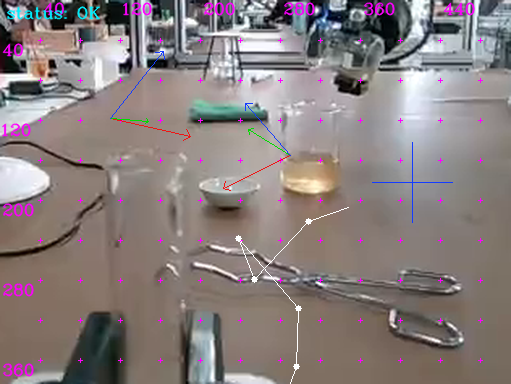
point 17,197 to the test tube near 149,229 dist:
624mm
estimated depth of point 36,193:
726mm
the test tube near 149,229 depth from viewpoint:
136mm
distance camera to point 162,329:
142mm
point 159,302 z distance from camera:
140mm
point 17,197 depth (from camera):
706mm
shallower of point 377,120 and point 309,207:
point 309,207
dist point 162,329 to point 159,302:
6mm
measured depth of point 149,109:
1304mm
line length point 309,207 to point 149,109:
687mm
